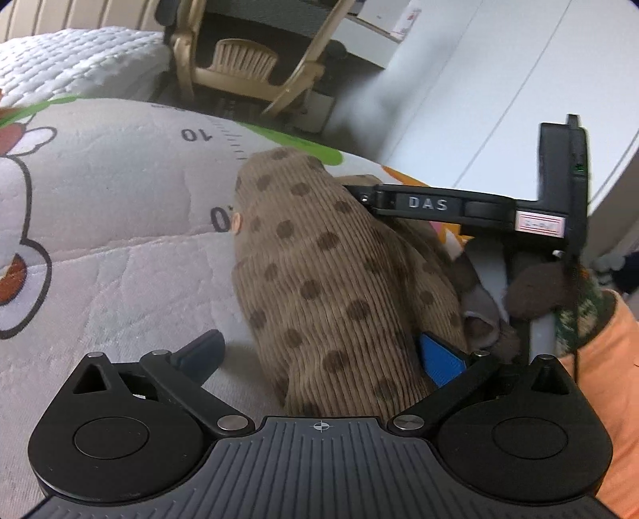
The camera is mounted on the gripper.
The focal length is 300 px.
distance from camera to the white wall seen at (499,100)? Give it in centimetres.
Approximately 68.0 cm
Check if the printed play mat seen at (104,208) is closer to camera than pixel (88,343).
No
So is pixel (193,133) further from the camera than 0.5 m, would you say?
No
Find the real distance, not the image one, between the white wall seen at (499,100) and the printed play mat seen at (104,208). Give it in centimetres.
Approximately 98.6 cm
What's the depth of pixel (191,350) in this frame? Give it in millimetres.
Approximately 101 mm
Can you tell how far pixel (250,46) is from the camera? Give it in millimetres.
Approximately 700 mm
